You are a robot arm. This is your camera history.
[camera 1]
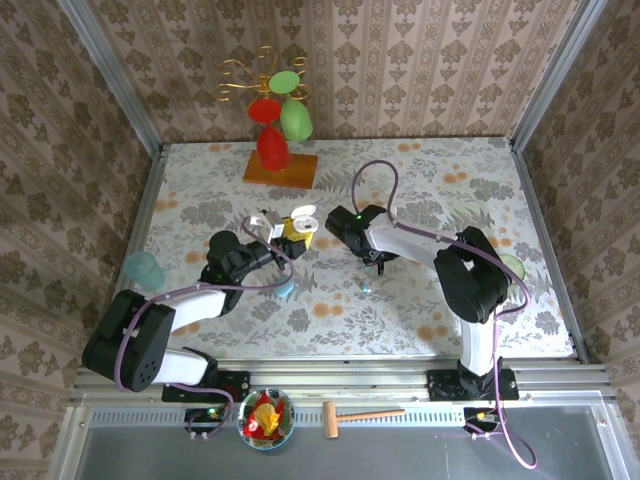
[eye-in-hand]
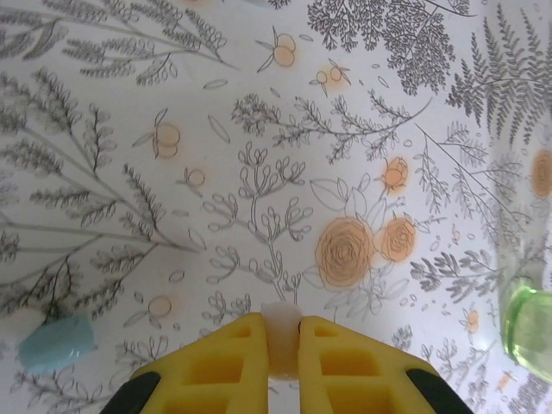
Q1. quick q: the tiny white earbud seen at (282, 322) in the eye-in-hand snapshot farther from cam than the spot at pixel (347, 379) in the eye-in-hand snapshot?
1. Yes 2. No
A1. 1

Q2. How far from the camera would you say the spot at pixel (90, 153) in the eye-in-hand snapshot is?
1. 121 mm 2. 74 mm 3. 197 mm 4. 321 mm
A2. 1

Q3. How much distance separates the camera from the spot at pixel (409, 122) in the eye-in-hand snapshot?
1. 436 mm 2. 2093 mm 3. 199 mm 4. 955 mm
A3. 3

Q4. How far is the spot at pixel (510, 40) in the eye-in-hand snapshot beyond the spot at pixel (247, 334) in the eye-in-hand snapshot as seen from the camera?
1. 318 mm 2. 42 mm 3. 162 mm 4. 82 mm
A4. 3

